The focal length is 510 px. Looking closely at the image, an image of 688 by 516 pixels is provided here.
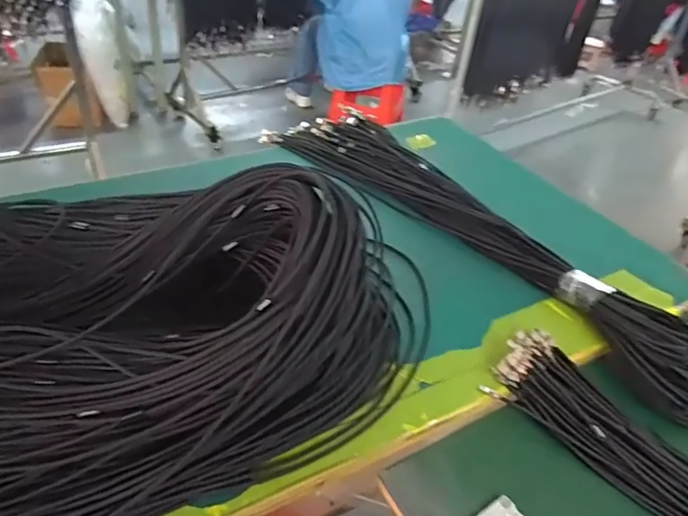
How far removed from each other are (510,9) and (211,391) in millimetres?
2201

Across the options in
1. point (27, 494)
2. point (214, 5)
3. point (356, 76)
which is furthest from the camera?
point (356, 76)

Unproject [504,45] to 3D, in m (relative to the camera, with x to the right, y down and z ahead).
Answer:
(0.673, -0.897, 2.225)

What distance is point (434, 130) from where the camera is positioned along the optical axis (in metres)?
1.04

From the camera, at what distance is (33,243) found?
0.54 meters

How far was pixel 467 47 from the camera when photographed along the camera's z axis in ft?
7.49

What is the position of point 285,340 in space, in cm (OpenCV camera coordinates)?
(-4.9, 6.8, 41.9)

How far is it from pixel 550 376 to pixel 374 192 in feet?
1.23

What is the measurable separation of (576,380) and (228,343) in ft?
1.22

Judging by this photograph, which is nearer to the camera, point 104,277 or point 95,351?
point 95,351

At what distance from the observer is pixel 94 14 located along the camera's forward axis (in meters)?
2.00

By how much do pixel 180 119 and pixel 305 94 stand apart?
0.68m

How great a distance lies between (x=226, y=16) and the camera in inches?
87.07

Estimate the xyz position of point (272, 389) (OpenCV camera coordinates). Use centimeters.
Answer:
(-6.1, 11.1, 43.2)

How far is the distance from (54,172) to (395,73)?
1617 millimetres

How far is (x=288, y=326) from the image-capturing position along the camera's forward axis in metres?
0.42

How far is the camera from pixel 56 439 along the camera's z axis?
0.41 meters

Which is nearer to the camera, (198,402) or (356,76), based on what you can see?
(198,402)

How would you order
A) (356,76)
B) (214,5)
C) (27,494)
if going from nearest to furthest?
(27,494) < (214,5) < (356,76)

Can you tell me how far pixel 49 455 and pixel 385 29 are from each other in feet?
7.25

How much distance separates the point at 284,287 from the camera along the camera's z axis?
0.43m

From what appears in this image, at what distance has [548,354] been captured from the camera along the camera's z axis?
575 mm

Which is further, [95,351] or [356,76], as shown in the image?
[356,76]
